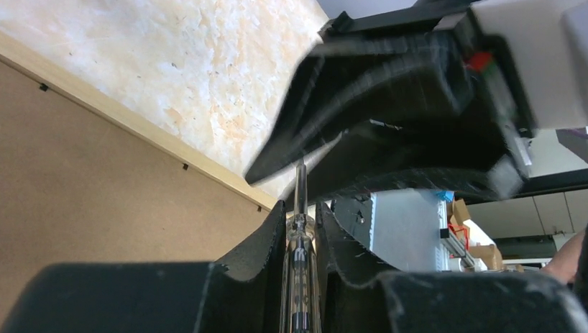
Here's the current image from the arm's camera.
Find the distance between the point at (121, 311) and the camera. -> Approx. 3.1 cm
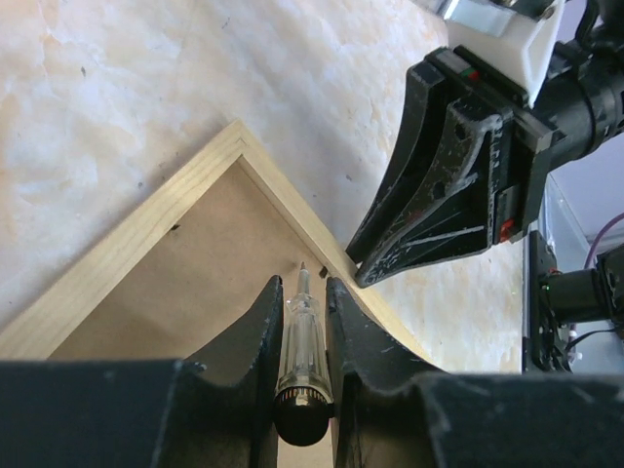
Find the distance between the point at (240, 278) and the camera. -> Approx. 20.5 cm
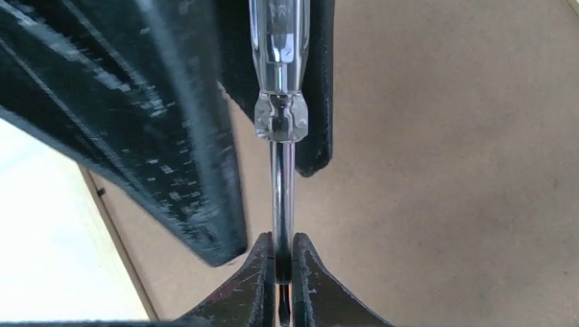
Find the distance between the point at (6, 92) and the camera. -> Approx. 7.9 cm
